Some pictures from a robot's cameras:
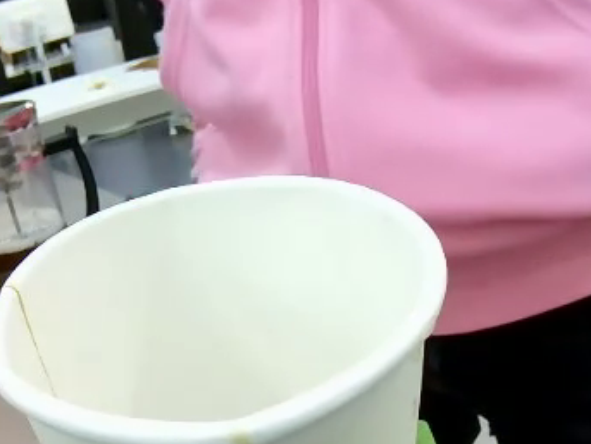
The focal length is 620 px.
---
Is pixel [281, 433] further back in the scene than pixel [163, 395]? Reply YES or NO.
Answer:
NO.
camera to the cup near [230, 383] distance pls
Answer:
Roughly 0.136 m.
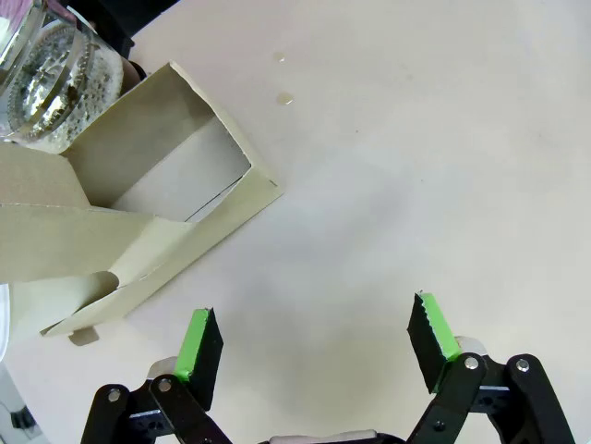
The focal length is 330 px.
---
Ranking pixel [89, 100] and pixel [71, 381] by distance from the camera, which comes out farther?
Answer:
Pixel [71, 381].
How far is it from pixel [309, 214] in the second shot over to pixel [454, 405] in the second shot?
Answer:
Roughly 0.182 m.
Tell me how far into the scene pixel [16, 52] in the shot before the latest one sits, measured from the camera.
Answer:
Roughly 4.440 m.
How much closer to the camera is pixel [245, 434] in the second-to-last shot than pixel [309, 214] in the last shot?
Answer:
0.172 m.
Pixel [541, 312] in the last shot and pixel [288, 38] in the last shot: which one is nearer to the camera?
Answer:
Pixel [541, 312] in the last shot.
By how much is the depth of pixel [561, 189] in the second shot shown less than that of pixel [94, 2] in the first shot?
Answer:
5.734 m.
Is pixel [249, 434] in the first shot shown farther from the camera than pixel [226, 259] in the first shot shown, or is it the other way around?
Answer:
Pixel [226, 259] in the first shot shown.
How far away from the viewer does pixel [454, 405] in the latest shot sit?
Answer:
Roughly 0.072 m.
